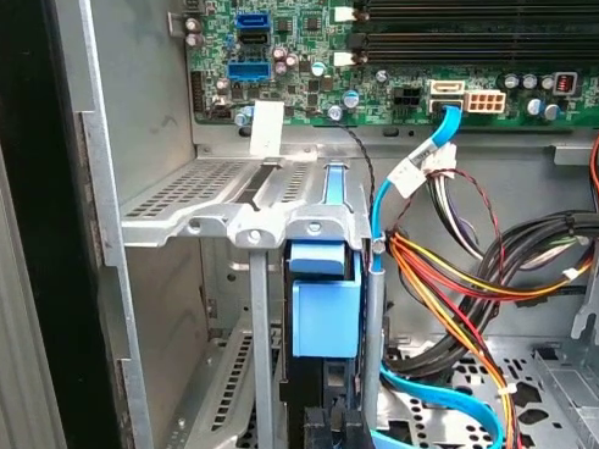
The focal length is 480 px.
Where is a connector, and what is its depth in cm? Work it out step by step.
Pixel: (480, 101)
Opposite edges: (465, 101), (505, 101)
Apparent size = 505 − 465 = 40 px
True size ≈ 2.1 cm
Distance from the camera = focal length × true size ÷ apparent size = 480 × 2.1 ÷ 40 = 25.2 cm
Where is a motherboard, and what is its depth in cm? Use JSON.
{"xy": [531, 35], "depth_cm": 24.4}
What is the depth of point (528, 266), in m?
0.278
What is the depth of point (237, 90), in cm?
26.6
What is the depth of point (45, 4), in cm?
11.4
